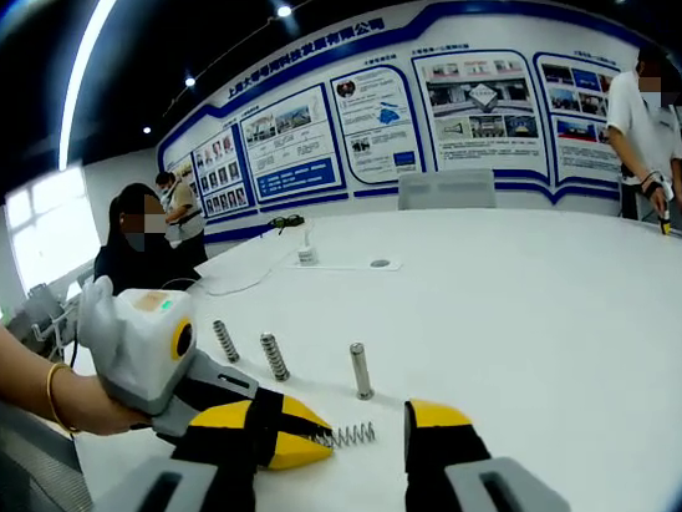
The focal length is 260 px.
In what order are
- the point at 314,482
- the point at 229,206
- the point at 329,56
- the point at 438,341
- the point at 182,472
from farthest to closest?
the point at 229,206
the point at 329,56
the point at 438,341
the point at 314,482
the point at 182,472

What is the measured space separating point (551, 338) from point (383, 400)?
20.6 cm

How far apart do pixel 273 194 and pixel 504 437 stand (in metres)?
2.988

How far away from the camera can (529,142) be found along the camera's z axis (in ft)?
4.896

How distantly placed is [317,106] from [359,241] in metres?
2.040

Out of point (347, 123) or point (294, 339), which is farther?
point (347, 123)

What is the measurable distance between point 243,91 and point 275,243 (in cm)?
263.4

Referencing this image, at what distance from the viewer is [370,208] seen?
7.880ft

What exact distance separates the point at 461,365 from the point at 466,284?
18.4 centimetres

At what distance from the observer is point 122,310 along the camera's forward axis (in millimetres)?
108

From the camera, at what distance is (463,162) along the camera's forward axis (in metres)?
1.836

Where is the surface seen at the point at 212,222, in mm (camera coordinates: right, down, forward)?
(-1930, -542, 3599)

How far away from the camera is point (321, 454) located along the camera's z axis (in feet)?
0.497

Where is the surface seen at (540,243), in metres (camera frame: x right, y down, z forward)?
(0.464, -0.042, 0.480)

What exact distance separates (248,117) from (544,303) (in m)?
3.163

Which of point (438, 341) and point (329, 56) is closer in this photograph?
point (438, 341)

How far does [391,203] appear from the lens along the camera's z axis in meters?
2.285

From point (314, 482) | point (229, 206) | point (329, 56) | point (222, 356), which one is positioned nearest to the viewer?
point (314, 482)

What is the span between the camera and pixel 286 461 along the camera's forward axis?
0.452ft

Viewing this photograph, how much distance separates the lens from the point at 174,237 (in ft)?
7.224

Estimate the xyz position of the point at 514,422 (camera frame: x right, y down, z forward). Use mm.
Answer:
(141, 127, 142)

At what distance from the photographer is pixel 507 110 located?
4.860 feet

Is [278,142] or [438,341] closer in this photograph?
[438,341]
